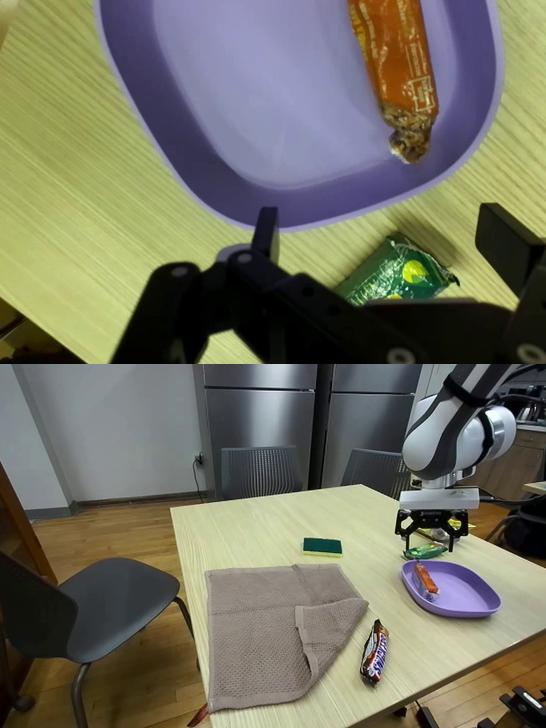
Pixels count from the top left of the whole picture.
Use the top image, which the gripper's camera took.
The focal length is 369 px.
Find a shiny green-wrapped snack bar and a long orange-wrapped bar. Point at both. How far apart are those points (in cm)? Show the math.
Shiny green-wrapped snack bar: pixel (393, 273), depth ~ 21.8 cm
Long orange-wrapped bar: pixel (399, 60), depth ~ 17.6 cm
Difference in the image plane ~ 11.3 cm
Depth difference = 21.8 - 17.6 = 4.2 cm
Straight-line distance = sqrt(difference in the image plane**2 + depth difference**2) = sqrt(11.3**2 + 4.2**2) = 12.1 cm
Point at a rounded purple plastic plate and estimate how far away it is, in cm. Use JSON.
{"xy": [264, 95], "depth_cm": 21.7}
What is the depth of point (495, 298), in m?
0.236
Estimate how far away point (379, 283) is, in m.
0.223
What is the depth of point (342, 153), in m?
0.220
